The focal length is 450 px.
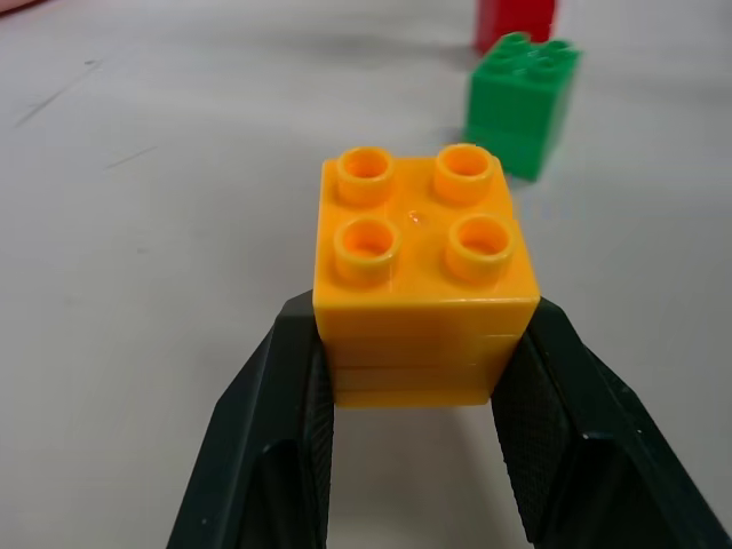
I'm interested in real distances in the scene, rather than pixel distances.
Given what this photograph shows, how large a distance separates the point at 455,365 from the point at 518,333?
0.041ft

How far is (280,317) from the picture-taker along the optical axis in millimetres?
77

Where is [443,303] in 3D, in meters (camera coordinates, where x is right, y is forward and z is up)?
(0.011, 0.067, -0.004)

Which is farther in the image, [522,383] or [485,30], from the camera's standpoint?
[485,30]

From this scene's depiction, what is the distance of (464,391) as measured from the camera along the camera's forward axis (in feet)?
0.274

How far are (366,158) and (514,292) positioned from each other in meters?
0.036

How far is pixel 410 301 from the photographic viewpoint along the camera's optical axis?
0.067 m

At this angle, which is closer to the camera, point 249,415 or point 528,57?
point 249,415

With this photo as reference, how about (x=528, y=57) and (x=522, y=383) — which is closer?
(x=522, y=383)

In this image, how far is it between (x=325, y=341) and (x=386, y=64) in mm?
205

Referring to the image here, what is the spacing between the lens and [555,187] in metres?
0.170

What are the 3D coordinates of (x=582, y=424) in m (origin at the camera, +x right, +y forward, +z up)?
(0.028, 0.059, -0.020)

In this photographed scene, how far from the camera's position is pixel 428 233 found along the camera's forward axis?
0.075 meters

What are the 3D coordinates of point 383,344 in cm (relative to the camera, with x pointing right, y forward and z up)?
(0.3, 7.4, -1.1)

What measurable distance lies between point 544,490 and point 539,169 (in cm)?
13.1

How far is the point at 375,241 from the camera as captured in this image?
0.074 metres

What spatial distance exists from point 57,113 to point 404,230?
0.814 ft

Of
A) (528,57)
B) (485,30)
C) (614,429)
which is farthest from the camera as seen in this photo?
(485,30)

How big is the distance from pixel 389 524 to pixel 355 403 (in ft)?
0.071

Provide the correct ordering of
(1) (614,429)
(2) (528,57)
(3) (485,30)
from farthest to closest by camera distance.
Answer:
(3) (485,30)
(2) (528,57)
(1) (614,429)

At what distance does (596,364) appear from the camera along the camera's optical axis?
65 millimetres

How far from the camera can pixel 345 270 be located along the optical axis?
6.9 centimetres

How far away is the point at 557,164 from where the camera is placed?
177 millimetres
